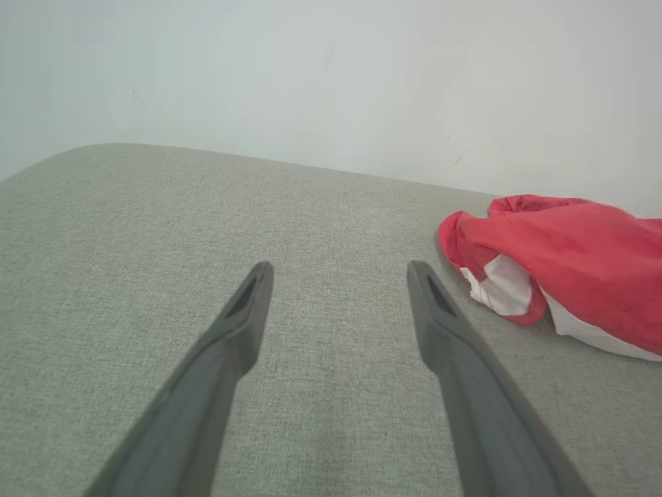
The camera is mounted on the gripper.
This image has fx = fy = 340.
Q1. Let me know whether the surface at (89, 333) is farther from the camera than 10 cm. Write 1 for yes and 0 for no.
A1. 1

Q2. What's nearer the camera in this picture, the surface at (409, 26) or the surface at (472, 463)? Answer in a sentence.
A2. The surface at (472, 463) is nearer the lens.

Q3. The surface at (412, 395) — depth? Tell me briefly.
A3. 18.3 cm.

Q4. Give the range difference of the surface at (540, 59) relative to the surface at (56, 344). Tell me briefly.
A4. Approximately 35.8 cm.

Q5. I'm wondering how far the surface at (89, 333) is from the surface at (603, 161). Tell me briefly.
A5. 82.4 cm or so.

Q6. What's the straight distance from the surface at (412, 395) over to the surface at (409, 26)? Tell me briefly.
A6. roughly 55.2 cm

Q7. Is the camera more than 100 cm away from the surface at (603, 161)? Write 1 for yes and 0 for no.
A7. 0

